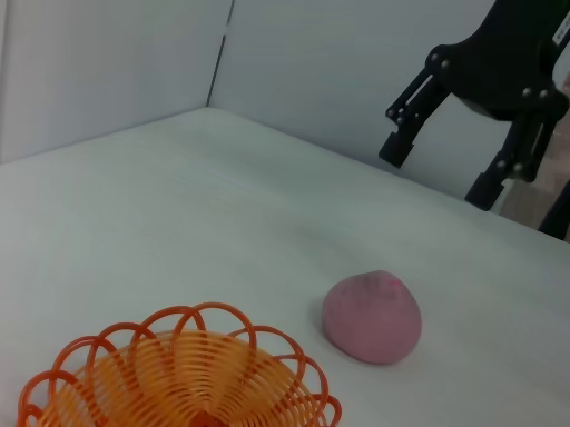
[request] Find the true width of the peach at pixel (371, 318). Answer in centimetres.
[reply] 6 cm
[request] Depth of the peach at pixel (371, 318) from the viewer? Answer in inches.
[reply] 17 in
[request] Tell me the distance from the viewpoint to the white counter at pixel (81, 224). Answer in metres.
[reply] 0.51 m
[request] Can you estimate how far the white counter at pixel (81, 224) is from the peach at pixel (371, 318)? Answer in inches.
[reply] 9 in
